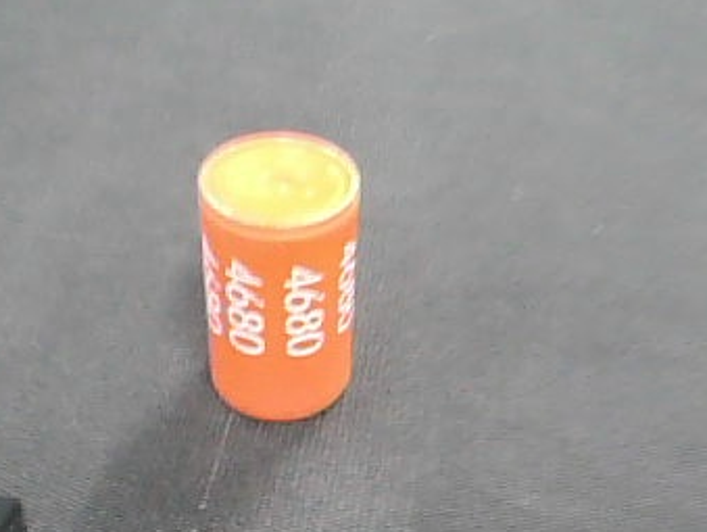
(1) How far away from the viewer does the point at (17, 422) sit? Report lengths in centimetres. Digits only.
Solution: 30.8
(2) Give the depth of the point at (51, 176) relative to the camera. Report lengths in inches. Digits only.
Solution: 15.9
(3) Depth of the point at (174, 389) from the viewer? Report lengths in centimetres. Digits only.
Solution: 31.9
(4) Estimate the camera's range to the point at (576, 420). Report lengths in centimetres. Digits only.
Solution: 31.9
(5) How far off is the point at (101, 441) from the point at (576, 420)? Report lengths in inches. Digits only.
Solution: 5.7
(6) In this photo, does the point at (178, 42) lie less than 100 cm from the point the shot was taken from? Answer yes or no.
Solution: Yes.
